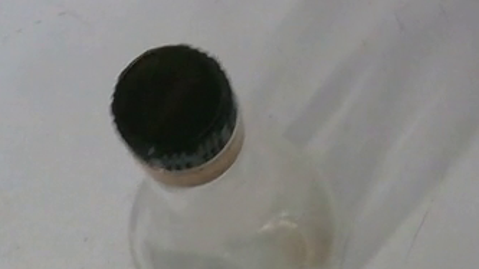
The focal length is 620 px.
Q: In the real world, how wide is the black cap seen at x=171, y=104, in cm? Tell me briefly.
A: Measured across, the black cap seen at x=171, y=104 comes to 2.8 centimeters.
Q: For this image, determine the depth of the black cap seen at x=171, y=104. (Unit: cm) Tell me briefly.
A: The black cap seen at x=171, y=104 sits 14.1 centimeters from the camera.
